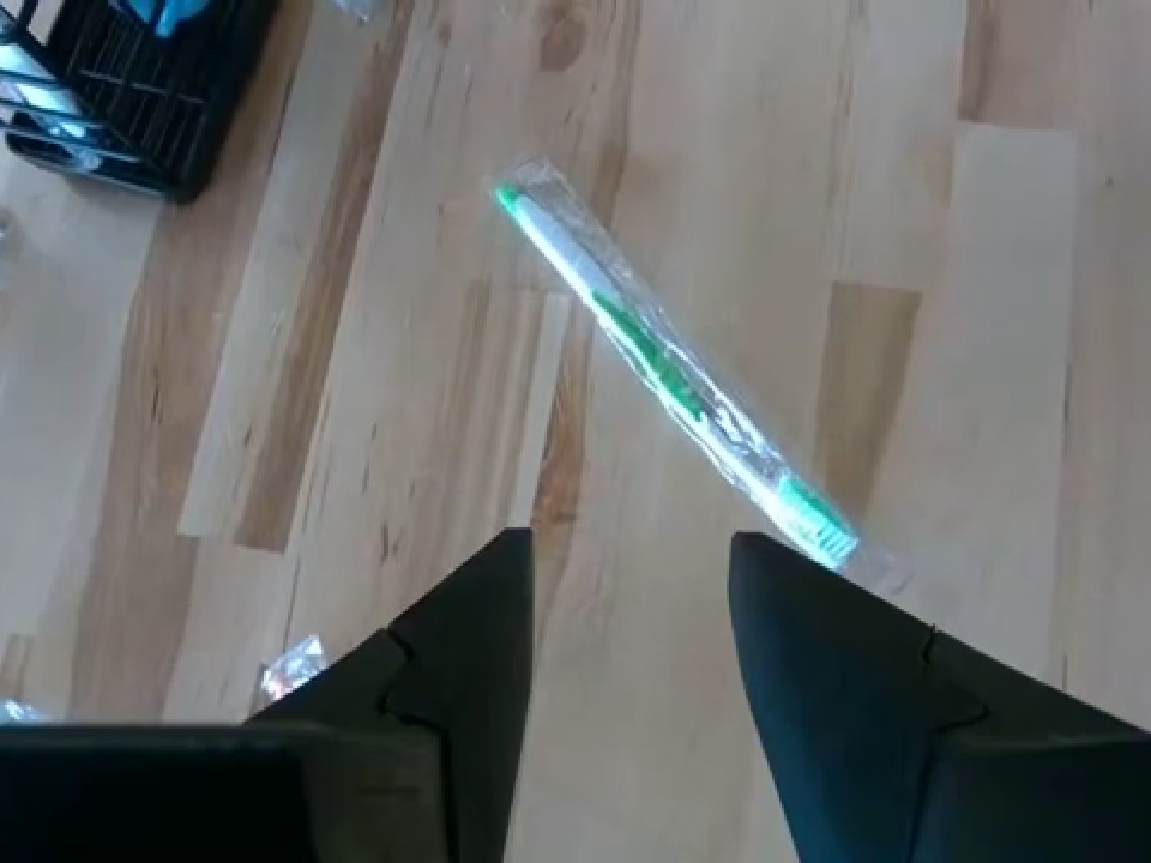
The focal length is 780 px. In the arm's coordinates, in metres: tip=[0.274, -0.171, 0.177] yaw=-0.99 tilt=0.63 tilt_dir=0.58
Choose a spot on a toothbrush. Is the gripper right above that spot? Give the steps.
Toothbrush: pixel (579, 248)
Where the gripper would land: (587, 627)
Error right in the image ≈ -0.001 m
Error up in the image ≈ 0.137 m
Image right, in the arm's axes = (cos(yaw), sin(yaw)) = (cos(-0.99), sin(-0.99)) = (0.549, -0.836)
Image up, in the arm's axes = (-sin(yaw), cos(yaw)) = (0.836, 0.549)
Move = error right × image right + error up × image up = -0.001 × (0.549, -0.836) + 0.137 × (0.836, 0.549) = (0.114, 0.076) m
New position = tip + move = (0.274, -0.171) + (0.114, 0.076) = (0.388, -0.095) m
Length of the move = √(0.114² + 0.076²) = 0.137 m
Lined up (within 0.02 m)? 0.137 ≥ 0.02, so no
